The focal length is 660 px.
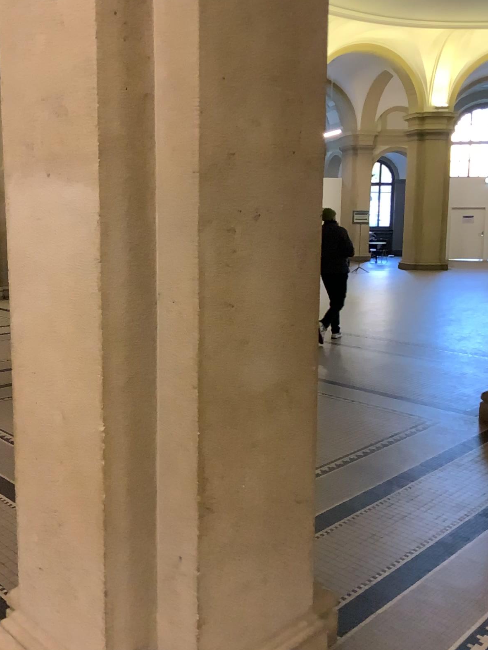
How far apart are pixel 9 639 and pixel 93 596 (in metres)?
0.53

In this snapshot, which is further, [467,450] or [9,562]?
[467,450]

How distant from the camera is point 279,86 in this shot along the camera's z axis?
1854 mm

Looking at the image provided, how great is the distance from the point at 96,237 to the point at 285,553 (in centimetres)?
119

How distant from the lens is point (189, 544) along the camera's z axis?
189 cm

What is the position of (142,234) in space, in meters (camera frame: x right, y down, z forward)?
(-0.28, -0.25, 1.82)

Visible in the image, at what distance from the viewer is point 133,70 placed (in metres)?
1.73

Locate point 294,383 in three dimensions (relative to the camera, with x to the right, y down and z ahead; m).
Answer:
(0.16, 0.18, 2.07)

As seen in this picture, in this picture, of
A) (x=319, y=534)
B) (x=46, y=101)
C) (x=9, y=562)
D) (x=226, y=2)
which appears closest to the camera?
(x=226, y=2)

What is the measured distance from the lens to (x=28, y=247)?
1933 millimetres

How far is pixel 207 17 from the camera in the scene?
166cm

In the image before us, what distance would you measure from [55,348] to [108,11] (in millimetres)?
952

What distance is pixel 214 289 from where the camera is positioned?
1.80 m

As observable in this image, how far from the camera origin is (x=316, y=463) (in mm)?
4334

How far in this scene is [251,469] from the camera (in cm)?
198

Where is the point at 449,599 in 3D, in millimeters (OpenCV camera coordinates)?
(869, 1162, 2866)

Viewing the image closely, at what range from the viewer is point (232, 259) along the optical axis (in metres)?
1.83

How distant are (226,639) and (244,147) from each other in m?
1.45

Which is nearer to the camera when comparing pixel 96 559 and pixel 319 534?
pixel 96 559

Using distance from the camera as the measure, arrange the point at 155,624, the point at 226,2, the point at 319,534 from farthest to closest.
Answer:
1. the point at 319,534
2. the point at 155,624
3. the point at 226,2

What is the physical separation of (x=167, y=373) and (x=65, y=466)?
1.53 feet

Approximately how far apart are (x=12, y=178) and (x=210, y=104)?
0.65 metres
